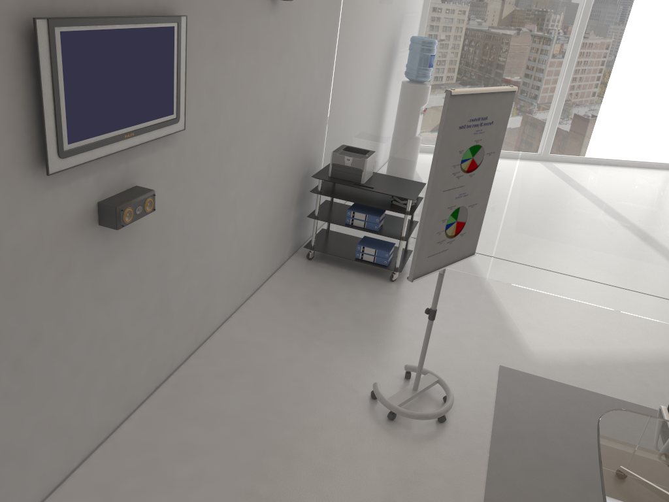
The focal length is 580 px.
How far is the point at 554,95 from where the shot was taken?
16.5 feet

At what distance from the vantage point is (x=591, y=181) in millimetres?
5185

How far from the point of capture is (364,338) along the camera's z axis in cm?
456

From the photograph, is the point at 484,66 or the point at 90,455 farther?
the point at 484,66

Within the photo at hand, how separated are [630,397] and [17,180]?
422 centimetres

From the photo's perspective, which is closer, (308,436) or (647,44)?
(308,436)

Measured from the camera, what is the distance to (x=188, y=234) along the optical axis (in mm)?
3633

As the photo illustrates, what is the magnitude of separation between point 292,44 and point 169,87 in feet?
5.82

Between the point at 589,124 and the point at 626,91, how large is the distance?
0.38 meters

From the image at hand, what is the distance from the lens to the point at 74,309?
275cm

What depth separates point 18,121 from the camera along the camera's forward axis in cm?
217

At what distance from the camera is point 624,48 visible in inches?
186

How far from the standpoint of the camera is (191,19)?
3.09m

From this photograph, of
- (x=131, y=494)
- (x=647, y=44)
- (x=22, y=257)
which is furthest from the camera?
(x=647, y=44)

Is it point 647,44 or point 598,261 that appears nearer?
point 647,44

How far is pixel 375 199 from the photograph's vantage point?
543 centimetres

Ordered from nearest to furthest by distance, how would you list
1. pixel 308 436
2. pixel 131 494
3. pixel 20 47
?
pixel 20 47 → pixel 131 494 → pixel 308 436

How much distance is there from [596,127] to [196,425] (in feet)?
13.3

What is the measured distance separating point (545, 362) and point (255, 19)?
3335 mm

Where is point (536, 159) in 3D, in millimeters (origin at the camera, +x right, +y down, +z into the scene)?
(1837, -828, 5264)

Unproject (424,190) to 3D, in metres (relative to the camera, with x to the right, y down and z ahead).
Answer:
(0.89, -0.59, 5.70)

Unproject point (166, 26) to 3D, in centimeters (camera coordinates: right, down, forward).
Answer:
(-81, -109, 281)

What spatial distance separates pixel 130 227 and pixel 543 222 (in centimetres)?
388
